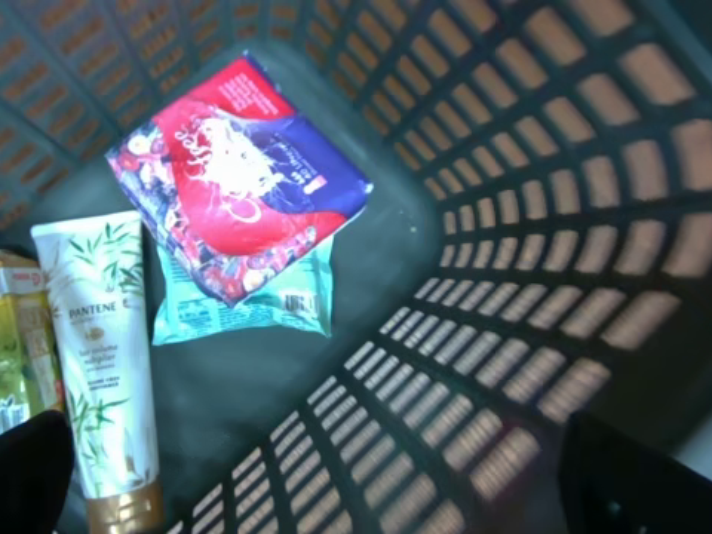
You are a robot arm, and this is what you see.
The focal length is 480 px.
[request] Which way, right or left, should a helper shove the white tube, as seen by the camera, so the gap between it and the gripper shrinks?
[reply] right
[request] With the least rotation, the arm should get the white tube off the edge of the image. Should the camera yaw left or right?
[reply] right
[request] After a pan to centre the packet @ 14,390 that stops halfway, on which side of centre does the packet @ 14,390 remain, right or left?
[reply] left
